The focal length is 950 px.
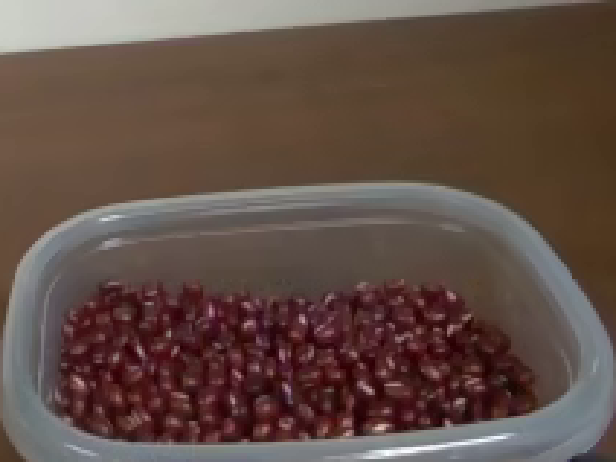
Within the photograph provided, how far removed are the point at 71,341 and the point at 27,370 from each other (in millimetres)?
43

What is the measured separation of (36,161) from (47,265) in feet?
0.685

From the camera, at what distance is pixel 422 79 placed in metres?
0.560

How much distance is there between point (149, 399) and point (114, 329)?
0.102 feet

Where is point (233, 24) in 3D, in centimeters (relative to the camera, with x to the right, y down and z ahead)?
(-4.9, -13.5, 61.7)

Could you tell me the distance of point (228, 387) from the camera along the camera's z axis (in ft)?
0.906

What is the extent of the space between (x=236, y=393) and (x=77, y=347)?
0.053 m

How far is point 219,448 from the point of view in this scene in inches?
9.06

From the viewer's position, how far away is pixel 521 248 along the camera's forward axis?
0.988ft

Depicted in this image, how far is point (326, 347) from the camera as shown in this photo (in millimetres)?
294

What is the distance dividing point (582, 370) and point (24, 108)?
367 millimetres

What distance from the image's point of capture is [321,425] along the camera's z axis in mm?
265

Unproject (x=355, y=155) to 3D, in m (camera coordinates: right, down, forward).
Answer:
(0.022, -0.039, 0.490)

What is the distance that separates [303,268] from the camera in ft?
1.074

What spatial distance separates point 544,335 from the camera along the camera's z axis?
0.287 metres

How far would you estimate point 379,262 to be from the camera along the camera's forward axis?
0.330 meters

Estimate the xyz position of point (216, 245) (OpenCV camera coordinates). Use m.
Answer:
(-0.031, 0.005, 0.318)

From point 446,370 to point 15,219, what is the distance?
23.1 cm
